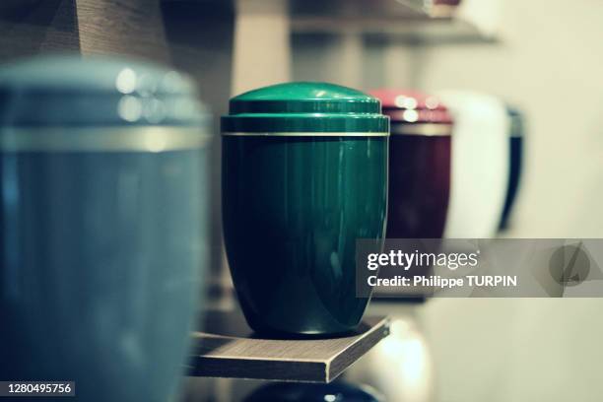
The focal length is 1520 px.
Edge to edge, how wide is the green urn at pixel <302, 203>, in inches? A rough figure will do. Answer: Around 7 in, I'd say.
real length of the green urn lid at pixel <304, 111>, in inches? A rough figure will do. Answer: About 7 in.
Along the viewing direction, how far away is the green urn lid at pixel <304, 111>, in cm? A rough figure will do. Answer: 168 cm or so.
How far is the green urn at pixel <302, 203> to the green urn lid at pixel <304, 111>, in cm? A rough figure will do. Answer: Somewhere around 10 cm.
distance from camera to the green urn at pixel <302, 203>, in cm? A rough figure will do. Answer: 167 cm, roughly.
